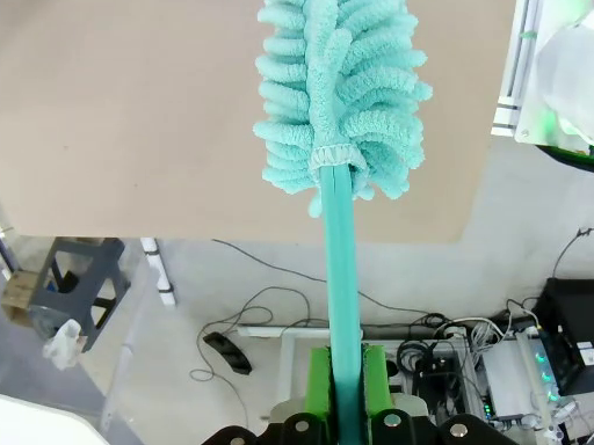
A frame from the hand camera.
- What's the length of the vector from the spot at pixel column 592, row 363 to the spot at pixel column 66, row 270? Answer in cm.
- Just about 233.4 cm.
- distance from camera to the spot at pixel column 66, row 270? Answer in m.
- It's 1.831 m away.
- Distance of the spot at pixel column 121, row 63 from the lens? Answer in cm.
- Looks like 36.9 cm.
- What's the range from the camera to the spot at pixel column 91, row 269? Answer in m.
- Roughly 1.565 m from the viewpoint.
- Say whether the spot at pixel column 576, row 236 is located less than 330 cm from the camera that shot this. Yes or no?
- yes
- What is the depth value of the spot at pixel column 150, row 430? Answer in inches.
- The depth is 115.2 in.
